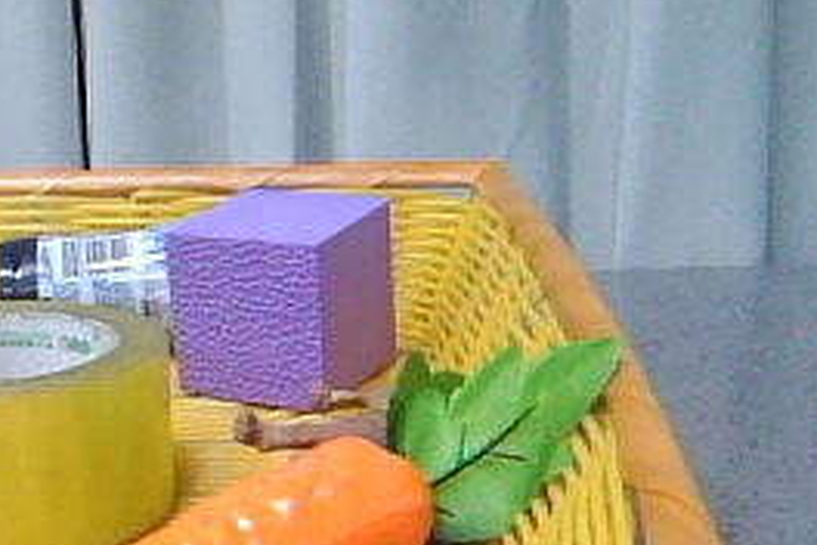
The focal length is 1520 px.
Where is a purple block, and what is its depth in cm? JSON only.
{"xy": [286, 317], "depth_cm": 51.0}
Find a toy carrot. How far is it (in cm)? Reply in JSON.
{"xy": [465, 450], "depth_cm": 37.0}
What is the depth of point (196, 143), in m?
0.75
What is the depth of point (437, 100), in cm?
72.8
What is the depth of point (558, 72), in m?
0.73
